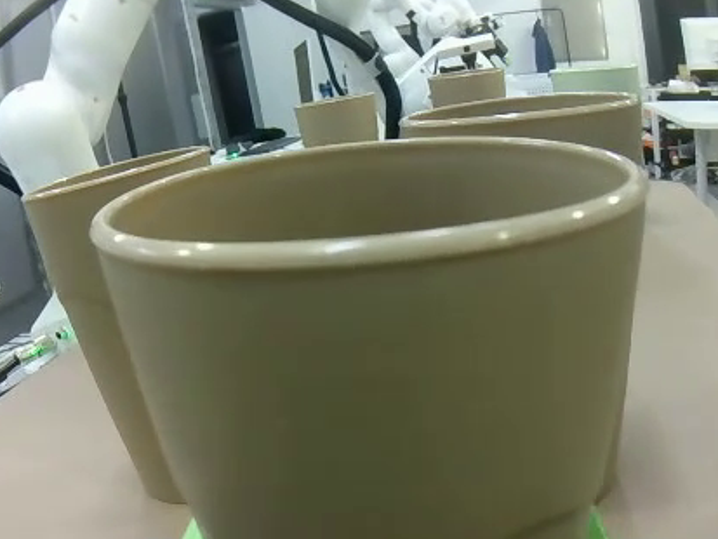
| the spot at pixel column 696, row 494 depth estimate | 22.0 centimetres |
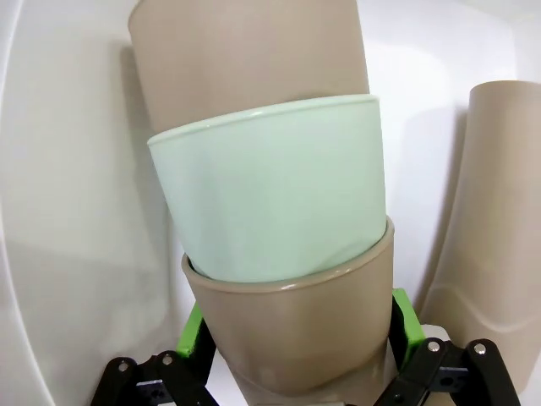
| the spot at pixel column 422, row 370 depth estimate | 7.6 centimetres |
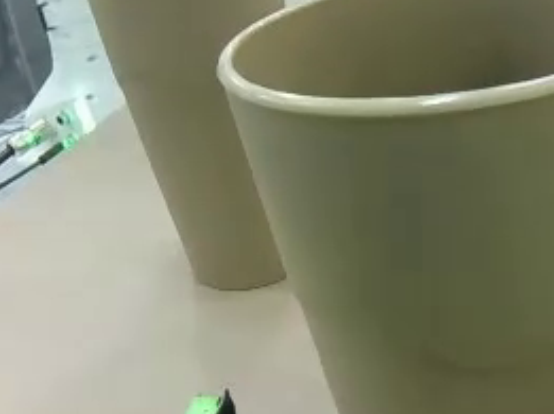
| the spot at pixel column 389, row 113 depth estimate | 10.9 centimetres |
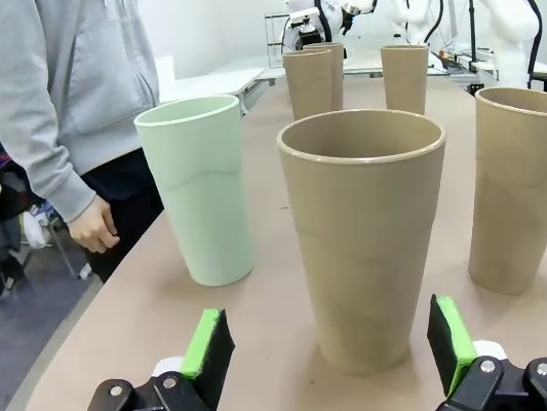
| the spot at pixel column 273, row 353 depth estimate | 25.8 centimetres |
